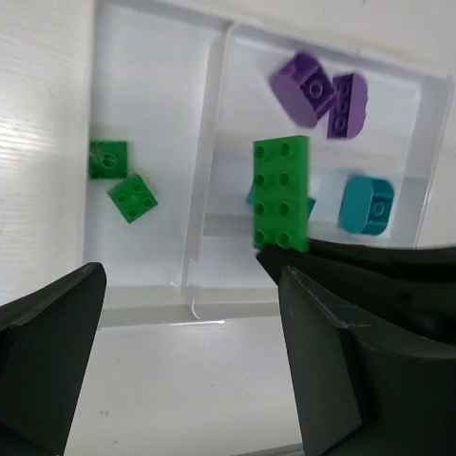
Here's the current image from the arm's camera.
Input: Of the white tray located at (180, 89) and the green square brick located at (106, 154), which do my fingertips lie closer to?
Output: The green square brick.
Input: The green lego located at (282, 157) sideways from the fingers: how far? A rough figure will do.
Output: 2 inches to the right.
Input: fingertips to the green lego located at (282, 157), forward component along the approach axis only? A rough figure will do.
Output: 3 inches.
